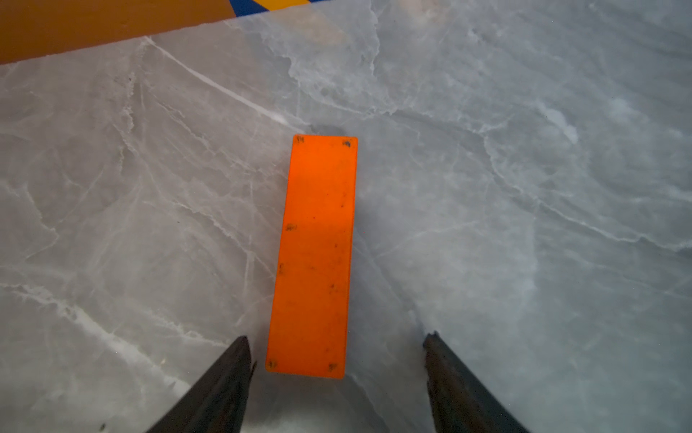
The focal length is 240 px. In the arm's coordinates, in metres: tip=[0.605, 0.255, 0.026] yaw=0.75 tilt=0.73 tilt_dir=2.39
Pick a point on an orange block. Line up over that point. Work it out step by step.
Orange block: pixel (308, 328)
Going straight down, the gripper lands at: (340, 350)
Gap right in the image: about -0.011 m
Gap up in the image: about 0.009 m
Image right, in the arm's axes = (cos(yaw), sin(yaw)) = (cos(0.75), sin(0.75)) = (0.732, 0.682)
Image up, in the arm's axes = (-sin(yaw), cos(yaw)) = (-0.682, 0.732)
Move = gap right * image right + gap up * image up = -0.011 * (0.732, 0.682) + 0.009 * (-0.682, 0.732) = (-0.014, -0.001) m
Goal = tip + move = (0.605, 0.255) + (-0.014, -0.001) = (0.591, 0.254) m
Distance to move = sqrt((-0.014)^2 + (-0.001)^2) = 0.014 m
Lined up before the move (within 0.02 m)? 0.014 < 0.02, so yes
